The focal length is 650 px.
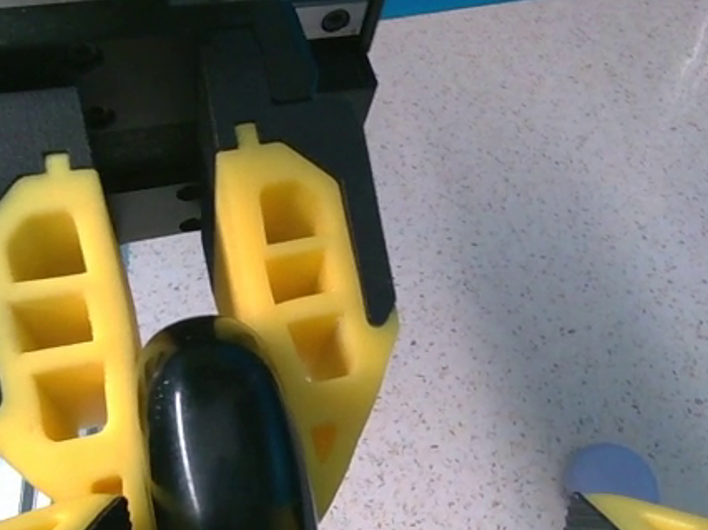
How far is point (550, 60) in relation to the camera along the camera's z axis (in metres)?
0.621

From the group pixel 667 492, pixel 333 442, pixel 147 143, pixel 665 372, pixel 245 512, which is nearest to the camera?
pixel 245 512

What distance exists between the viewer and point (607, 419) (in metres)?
0.395

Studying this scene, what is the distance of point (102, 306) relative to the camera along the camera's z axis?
0.316 ft

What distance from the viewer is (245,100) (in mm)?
108

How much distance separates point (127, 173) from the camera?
5.27 inches

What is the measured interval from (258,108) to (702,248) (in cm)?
45.4

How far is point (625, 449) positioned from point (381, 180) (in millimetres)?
272

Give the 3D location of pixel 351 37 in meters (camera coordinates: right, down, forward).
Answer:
(-0.001, -0.047, 0.135)

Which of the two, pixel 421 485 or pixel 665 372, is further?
pixel 665 372

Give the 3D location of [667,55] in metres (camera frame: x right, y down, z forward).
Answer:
(0.294, -0.196, 0.620)

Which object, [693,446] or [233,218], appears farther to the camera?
[693,446]

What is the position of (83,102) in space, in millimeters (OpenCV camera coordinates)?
(-48, -29, 114)

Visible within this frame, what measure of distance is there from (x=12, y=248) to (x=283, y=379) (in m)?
0.045

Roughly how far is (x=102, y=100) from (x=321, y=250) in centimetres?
4.8

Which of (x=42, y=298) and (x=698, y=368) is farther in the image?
(x=698, y=368)

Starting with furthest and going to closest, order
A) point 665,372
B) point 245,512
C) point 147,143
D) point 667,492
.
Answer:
point 665,372
point 667,492
point 147,143
point 245,512

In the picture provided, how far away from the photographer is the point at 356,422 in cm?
10.5

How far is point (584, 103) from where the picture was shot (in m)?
0.580

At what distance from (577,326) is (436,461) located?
0.137 metres

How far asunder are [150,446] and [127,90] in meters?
0.064

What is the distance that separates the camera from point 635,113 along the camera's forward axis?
1.867ft

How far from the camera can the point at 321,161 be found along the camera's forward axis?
0.109 meters
